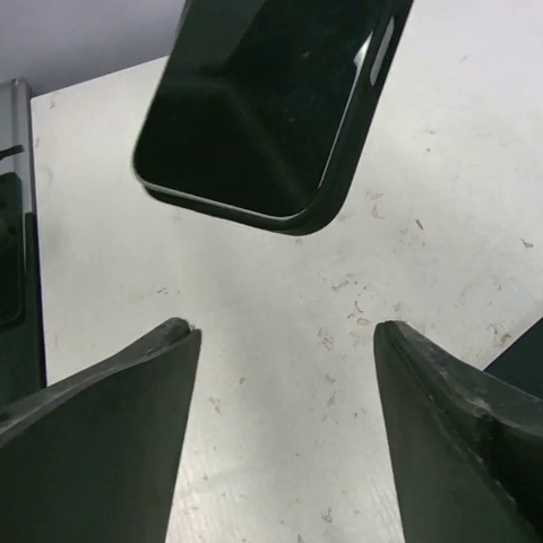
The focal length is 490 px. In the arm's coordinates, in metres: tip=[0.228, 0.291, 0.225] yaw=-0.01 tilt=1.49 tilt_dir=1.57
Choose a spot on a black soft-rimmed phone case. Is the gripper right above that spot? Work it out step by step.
Black soft-rimmed phone case: pixel (312, 220)
Where the gripper would land: (327, 488)
Gap right in the image ~ 0.012 m, after correcting for the viewing angle (in raw pixels, the point is left of the landing spot)
Gap up in the image ~ 0.012 m
Image right, in the arm's axes = (cos(yaw), sin(yaw)) = (cos(-0.01), sin(-0.01)) = (1.000, -0.010)
Image up, in the arm's axes = (-sin(yaw), cos(yaw)) = (0.010, 1.000)
Move = gap right * image right + gap up * image up = 0.012 * (1.000, -0.010) + 0.012 * (0.010, 1.000) = (0.012, 0.012) m
Target = tip + move = (0.228, 0.291) + (0.012, 0.012) = (0.240, 0.303) m
Length of the move = sqrt(0.012**2 + 0.012**2) = 0.017 m
Lined up (within 0.02 m)? 0.017 < 0.02, so yes
